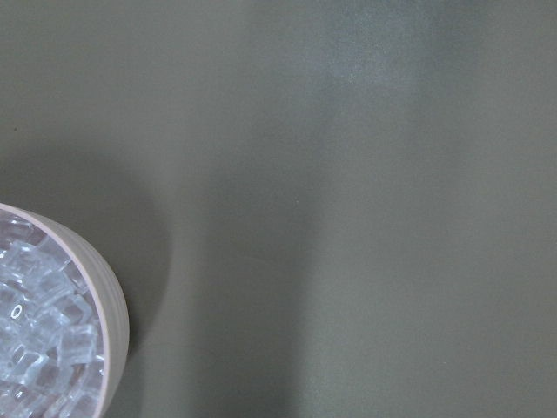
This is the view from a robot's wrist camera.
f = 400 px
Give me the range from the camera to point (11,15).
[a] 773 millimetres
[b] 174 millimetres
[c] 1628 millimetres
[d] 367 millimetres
d
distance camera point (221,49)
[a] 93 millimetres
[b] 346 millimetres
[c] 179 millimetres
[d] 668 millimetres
b
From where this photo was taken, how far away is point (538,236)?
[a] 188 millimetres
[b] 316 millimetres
b
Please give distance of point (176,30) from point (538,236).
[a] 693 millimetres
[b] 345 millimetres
b
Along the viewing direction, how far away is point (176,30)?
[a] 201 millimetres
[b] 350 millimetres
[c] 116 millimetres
b
